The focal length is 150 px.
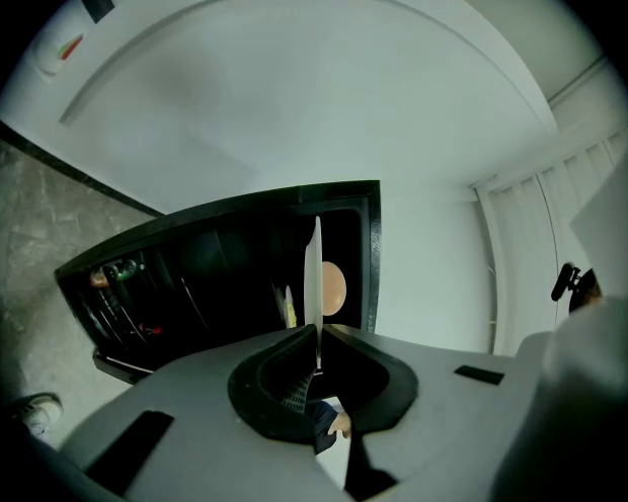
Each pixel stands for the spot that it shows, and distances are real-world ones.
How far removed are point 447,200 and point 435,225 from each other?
0.300m

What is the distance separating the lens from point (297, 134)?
1.614ft

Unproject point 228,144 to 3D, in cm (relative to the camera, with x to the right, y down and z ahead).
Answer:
(-32.5, -40.3, 46.5)

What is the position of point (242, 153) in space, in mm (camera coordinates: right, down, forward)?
(-291, -395, 526)

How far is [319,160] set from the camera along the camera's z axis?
25.99 inches

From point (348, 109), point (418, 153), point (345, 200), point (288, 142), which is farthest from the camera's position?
point (418, 153)

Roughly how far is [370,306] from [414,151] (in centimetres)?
81.6

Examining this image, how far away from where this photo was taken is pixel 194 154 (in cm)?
45.7

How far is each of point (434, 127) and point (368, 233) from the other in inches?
27.87

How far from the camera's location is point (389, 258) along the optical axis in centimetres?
101.3

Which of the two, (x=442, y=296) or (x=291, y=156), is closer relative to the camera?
(x=291, y=156)

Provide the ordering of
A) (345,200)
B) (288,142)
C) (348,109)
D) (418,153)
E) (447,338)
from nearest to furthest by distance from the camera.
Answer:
(345,200) → (348,109) → (288,142) → (418,153) → (447,338)

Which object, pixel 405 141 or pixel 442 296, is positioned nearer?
pixel 405 141

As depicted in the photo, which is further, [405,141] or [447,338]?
[447,338]

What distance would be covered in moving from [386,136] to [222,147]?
671 millimetres

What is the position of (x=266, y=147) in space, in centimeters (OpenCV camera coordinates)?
(-18.9, -41.3, 52.6)

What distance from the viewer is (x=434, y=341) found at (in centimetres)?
95.8

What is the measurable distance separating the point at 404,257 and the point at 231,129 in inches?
48.16

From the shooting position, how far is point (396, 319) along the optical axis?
978 millimetres

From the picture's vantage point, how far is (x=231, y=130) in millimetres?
409

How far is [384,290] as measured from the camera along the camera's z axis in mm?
998

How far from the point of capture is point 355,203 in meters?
0.192

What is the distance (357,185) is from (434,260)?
4.091 ft
